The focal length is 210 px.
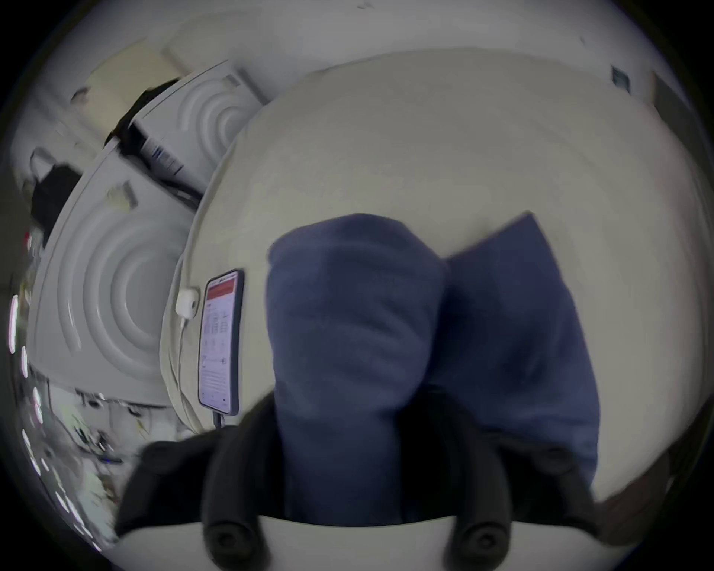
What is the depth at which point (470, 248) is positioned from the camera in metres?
0.13

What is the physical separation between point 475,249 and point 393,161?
12.3 cm

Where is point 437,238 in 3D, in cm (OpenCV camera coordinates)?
(6.0, -3.6, 14.8)

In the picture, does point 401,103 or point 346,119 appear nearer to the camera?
point 401,103

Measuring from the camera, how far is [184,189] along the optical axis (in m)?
0.46

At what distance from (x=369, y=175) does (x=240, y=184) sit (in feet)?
0.85

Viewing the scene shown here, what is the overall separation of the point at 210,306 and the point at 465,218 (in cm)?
30.6

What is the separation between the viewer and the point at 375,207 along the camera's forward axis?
0.586 feet

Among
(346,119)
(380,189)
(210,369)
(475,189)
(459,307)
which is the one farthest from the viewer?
(346,119)

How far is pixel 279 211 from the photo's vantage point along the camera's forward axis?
23.2 centimetres

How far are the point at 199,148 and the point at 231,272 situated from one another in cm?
56.9

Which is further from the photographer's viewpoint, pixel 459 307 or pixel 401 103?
pixel 401 103

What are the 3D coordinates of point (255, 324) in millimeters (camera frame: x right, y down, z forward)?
(-105, 39, 200)

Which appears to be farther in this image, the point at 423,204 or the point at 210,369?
the point at 210,369

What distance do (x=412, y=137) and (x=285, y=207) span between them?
6.55 inches

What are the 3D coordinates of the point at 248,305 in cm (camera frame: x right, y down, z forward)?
(-12.0, 2.1, 21.2)

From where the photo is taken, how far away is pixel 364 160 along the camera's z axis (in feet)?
0.66

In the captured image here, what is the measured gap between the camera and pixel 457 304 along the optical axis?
0.414ft

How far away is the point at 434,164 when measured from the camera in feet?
0.55

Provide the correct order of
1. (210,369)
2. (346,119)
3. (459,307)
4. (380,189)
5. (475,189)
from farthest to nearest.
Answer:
(346,119), (210,369), (380,189), (475,189), (459,307)

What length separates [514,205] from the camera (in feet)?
0.42

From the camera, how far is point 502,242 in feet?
0.40

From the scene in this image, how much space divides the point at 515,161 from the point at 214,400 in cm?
41.0
